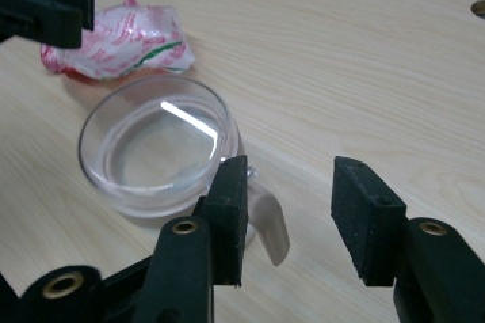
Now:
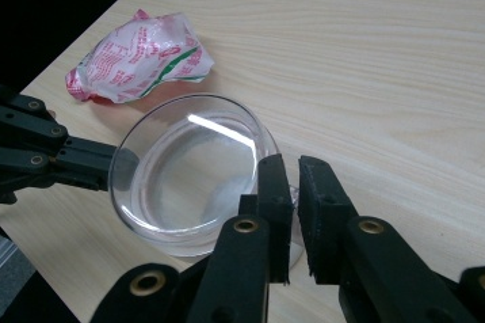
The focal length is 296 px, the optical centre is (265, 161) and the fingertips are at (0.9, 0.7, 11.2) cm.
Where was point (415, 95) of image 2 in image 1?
[370, 119]
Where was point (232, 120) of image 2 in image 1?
[203, 111]
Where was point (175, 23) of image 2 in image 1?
[164, 15]
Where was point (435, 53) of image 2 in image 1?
[392, 87]
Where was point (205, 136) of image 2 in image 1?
[172, 122]
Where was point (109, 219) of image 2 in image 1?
[62, 190]
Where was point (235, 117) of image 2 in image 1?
[206, 108]
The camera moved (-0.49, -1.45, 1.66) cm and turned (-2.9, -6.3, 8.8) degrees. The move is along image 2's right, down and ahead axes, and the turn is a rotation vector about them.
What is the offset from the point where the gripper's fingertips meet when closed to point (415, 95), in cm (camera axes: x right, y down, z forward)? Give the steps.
In image 1: (370, 119)
Lens distortion: small
Corrected for the turn = (370, 119) rotated by (2.9, 6.3, -8.8) degrees = (400, 82)
Parallax in x = 400 − 415 = -15 px
Pixels from centre = 400 − 265 = 135 px
Depth = (focal length × move right − pixels from centre × move ahead) / parallax = (296 × (-0.49) − 135 × 1.66) / (-15) = (-145.04 − 224.1) / (-15) = -369.14 / (-15) = 24.6 cm
Right of the camera = (x − centre x) × depth / focal length = (415 − 265) × 24.6 / 296 = 12.5 cm
Down from the camera = (y − centre y) × depth / focal length = (95 − 161) × 24.6 / 296 = -5.5 cm
Offset = (right, down, depth) − fingertips = (12.5, -5.5, 24.6) − (0.9, 0.7, 11.2) = (11.6, -6.2, 13.4) cm
Between the fingers? no
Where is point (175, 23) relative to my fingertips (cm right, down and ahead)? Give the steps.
In image 1: (164, 15)
Lens distortion: small
Corrected for the turn = (164, 15) rotated by (2.9, 6.3, -8.8) degrees = (175, 16)
Parallax in y = 16 − 23 = -7 px, too small to triangulate
Estimated depth ≈ 29.2 cm
Right of the camera = (x − centre x) × depth / focal length = (175 − 265) × 29.2 / 296 = -8.9 cm
Down from the camera = (y − centre y) × depth / focal length = (23 − 161) × 29.2 / 296 = -13.6 cm
Offset = (right, down, depth) − fingertips = (-8.9, -13.6, 29.2) − (0.9, 0.7, 11.2) = (-9.8, -14.3, 18.0) cm
Between the fingers? no
